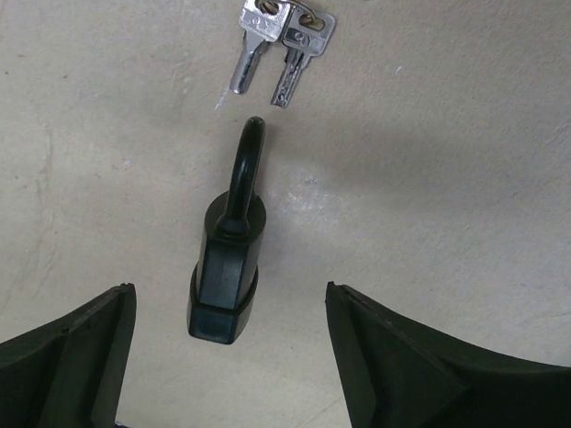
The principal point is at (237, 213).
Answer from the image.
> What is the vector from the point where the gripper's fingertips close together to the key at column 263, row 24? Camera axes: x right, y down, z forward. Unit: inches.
0.5, -4.0, 0.3
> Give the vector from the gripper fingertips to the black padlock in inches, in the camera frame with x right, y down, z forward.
-0.1, -0.1, 0.2
